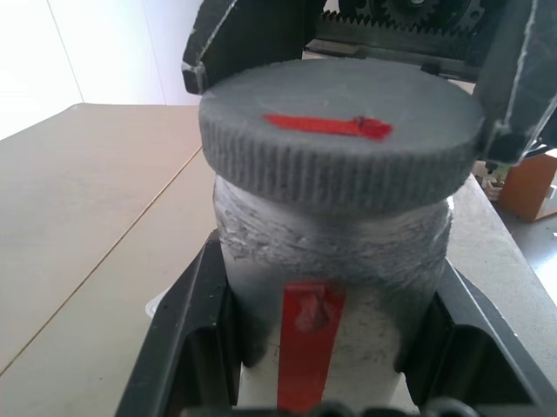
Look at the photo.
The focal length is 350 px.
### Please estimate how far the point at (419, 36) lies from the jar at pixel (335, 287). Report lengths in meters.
0.079 m.

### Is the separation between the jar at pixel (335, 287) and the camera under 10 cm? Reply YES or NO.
YES.

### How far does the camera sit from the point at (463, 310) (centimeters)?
6.1 cm.

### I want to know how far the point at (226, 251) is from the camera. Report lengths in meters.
0.061 m.

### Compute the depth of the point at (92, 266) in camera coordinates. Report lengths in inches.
12.4 in.

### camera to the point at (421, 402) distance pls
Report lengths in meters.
0.067 m.

